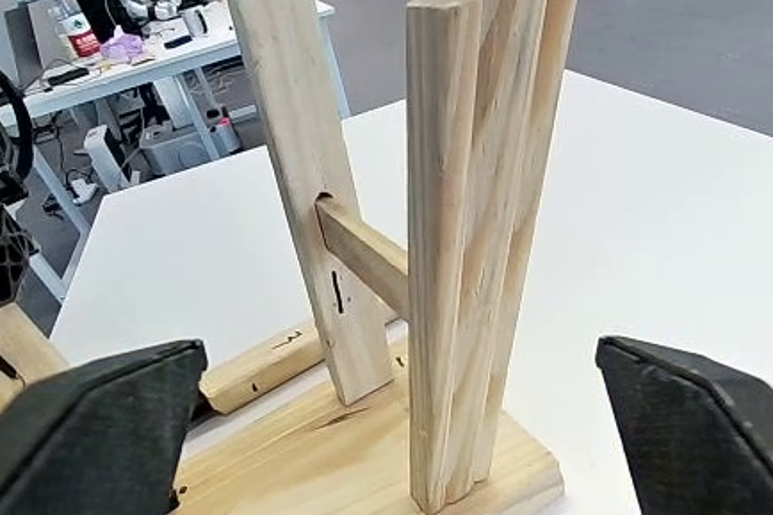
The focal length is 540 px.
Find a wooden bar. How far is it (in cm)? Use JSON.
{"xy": [374, 259], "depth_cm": 19.9}
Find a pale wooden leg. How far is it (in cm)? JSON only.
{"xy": [275, 15], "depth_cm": 18.8}
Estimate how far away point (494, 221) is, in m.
0.142
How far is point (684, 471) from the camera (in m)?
0.073
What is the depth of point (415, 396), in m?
0.192
